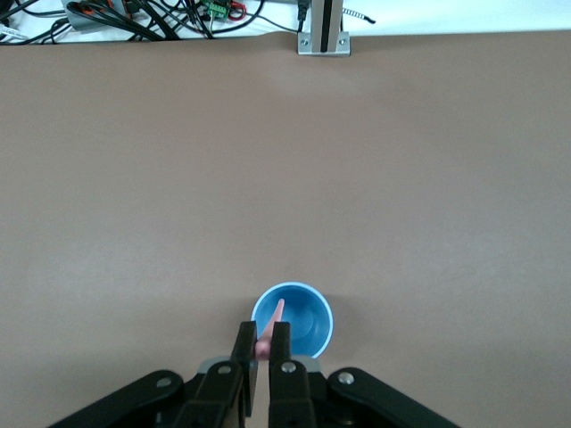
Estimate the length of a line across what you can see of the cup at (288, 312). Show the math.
Real size ≈ 7.9 cm
Endpoints: (261, 297), (331, 336)
Size in pixels = √((331 - 261)² + (336 - 297)²) = 80 px
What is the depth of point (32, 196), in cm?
48.7
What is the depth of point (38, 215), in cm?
48.0
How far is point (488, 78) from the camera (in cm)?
51.0
